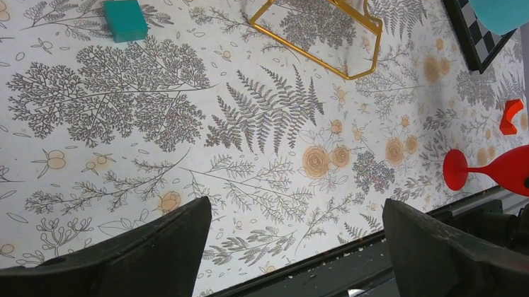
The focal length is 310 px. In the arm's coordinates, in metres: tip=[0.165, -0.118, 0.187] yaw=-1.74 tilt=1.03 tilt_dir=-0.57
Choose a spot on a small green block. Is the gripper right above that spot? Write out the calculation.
Small green block: pixel (124, 15)
Going straight down, the gripper lands at: (198, 192)
Error right in the image ≈ -0.068 m
Error up in the image ≈ 0.146 m
Image right, in the arm's axes = (cos(yaw), sin(yaw)) = (cos(-1.74), sin(-1.74)) = (-0.168, -0.986)
Image up, in the arm's axes = (-sin(yaw), cos(yaw)) = (0.986, -0.168)
Move = error right * image right + error up * image up = -0.068 * (-0.168, -0.986) + 0.146 * (0.986, -0.168) = (0.155, 0.043) m
Target = tip + move = (0.165, -0.118) + (0.155, 0.043) = (0.320, -0.075) m
Length of the move = sqrt(0.155^2 + 0.043^2) = 0.161 m
Lined up (within 0.02 m)? 0.161 >= 0.02, so no
